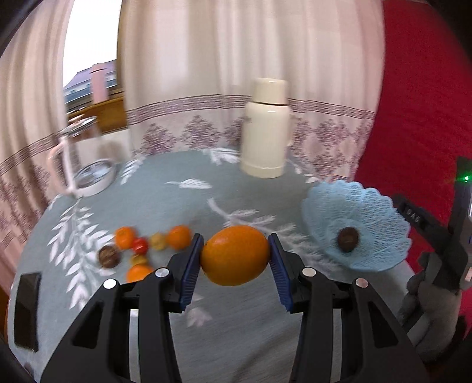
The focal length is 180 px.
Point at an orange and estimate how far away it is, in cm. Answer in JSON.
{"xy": [235, 255], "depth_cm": 9.5}
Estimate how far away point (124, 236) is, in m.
0.24
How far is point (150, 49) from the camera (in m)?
0.39
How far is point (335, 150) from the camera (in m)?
0.78
